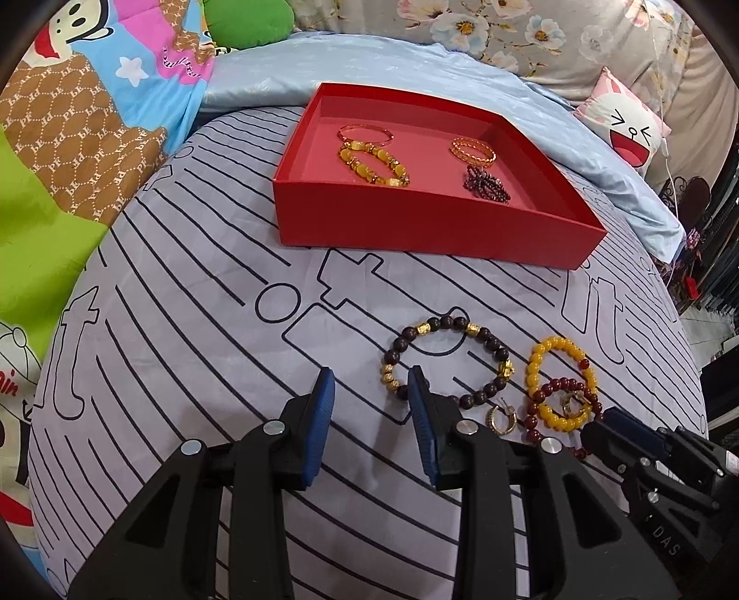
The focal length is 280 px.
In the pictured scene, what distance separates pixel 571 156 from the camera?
1.132 feet

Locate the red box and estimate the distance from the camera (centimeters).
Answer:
[429,225], 16.1 centimeters

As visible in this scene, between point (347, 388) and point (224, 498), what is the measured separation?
0.268ft

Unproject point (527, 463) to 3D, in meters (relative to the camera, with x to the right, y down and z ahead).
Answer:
(0.046, 0.048, 0.064)

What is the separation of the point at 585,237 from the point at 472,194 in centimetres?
11.2

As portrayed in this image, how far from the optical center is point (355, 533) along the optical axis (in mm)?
93

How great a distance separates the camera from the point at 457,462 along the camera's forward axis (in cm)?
6.6

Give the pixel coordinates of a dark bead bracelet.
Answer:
(447, 357)

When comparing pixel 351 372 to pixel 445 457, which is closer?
pixel 445 457

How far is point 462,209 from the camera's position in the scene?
0.491ft

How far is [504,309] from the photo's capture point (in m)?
0.169

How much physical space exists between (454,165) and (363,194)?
0.178 meters

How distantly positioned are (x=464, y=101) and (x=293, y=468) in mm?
485

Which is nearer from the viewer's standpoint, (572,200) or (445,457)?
(445,457)

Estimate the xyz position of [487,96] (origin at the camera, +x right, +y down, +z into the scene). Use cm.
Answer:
(22.9, -39.8, 41.5)

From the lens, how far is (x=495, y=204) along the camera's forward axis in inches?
5.72

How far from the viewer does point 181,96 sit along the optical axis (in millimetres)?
254

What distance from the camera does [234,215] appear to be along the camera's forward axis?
0.605 feet

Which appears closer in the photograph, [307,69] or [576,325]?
[576,325]
